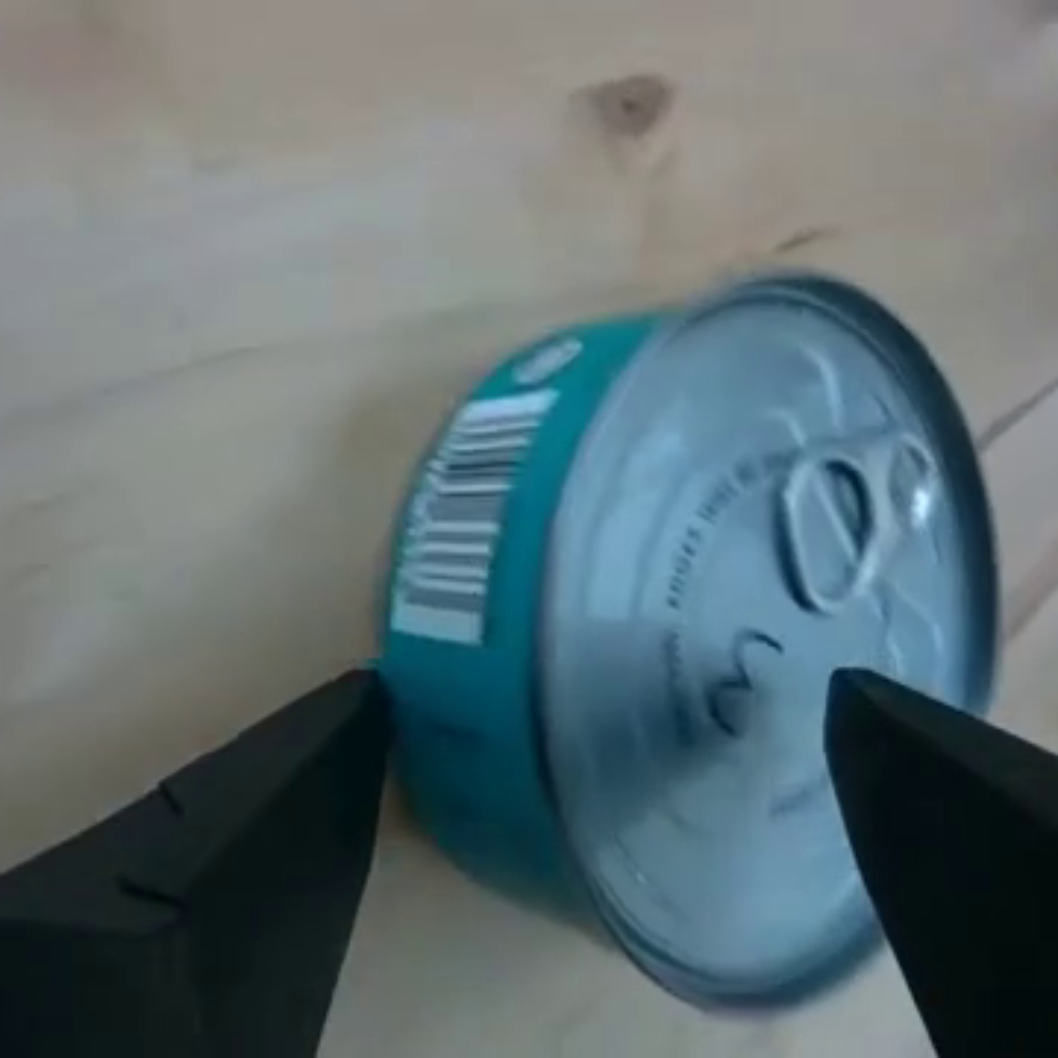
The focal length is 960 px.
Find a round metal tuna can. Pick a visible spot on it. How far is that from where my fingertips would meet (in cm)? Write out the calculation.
Where the fingertips would meet: at (616, 705), depth ≈ 11.0 cm
Round metal tuna can: at (692, 533), depth ≈ 10.3 cm
Forward = object depth − fingertip depth = 10.3 − 11.0 = -0.7 cm
Right of the fingertips ≈ 0.8 cm
Down from the fingertips ≈ -2.0 cm
Straight-line distance = √(forward² + right² + down²) = √((-0.7)² + 0.8² + (-2.0)²) = 2.3 cm
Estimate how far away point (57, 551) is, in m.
0.093
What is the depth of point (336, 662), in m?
0.112
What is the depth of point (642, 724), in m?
0.098
